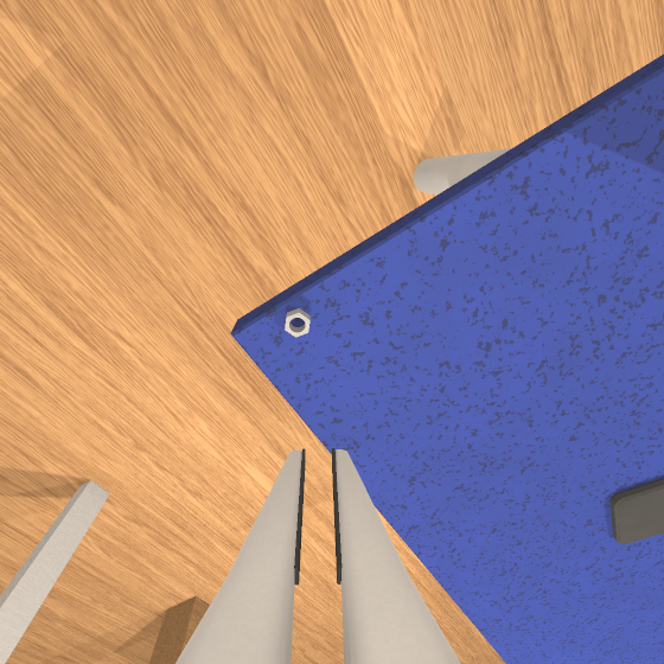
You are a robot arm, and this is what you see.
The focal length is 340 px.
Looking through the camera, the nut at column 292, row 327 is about 9 inches away.
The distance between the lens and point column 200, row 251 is 41 inches.
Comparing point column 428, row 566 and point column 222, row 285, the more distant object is point column 222, row 285.
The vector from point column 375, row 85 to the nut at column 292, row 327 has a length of 36 inches.
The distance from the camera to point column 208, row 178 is 37 inches.
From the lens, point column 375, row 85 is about 35 inches away.
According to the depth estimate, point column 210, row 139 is 36 inches from the camera.
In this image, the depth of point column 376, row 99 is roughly 35 inches.
